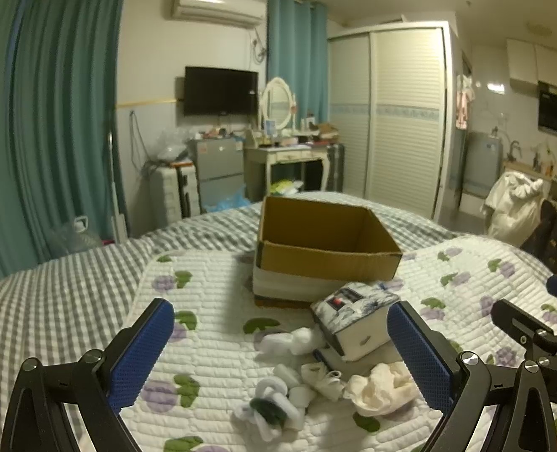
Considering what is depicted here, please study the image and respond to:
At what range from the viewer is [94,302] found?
0.323 metres

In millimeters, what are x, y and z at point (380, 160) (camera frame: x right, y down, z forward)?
(1040, -667, 2436)

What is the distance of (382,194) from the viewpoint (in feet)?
8.281

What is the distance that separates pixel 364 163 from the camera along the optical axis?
8.559 feet

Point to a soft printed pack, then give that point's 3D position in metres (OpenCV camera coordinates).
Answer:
(354,318), at (0.076, 0.092, 0.239)

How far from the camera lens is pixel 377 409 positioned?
18.9cm

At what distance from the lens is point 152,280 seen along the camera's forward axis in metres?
0.399

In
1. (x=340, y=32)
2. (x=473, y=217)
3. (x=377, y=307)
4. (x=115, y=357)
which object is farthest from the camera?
(x=473, y=217)

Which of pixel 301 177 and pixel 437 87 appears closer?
pixel 437 87

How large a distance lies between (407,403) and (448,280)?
0.972 ft

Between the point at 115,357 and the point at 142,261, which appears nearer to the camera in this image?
the point at 115,357

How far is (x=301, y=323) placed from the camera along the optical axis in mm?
351

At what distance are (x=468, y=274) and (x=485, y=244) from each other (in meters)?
0.132

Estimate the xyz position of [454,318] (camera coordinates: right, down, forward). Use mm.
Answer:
(285, 148, 329)

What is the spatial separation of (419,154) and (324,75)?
4.641 ft

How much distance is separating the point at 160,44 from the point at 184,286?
6.893 ft

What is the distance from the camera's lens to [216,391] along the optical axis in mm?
245

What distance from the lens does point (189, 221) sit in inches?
24.29
